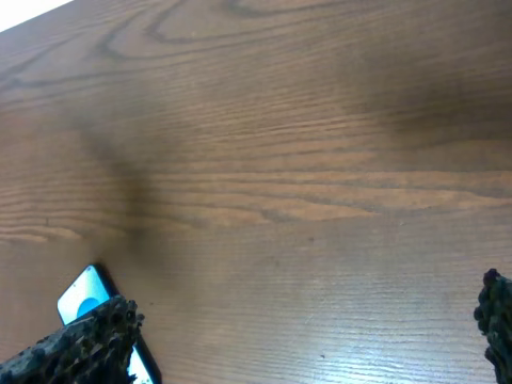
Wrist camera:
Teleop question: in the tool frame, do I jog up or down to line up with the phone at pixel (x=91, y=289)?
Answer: down
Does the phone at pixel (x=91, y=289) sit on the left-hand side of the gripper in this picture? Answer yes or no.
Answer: yes
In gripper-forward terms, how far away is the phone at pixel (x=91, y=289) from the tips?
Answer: 22 cm
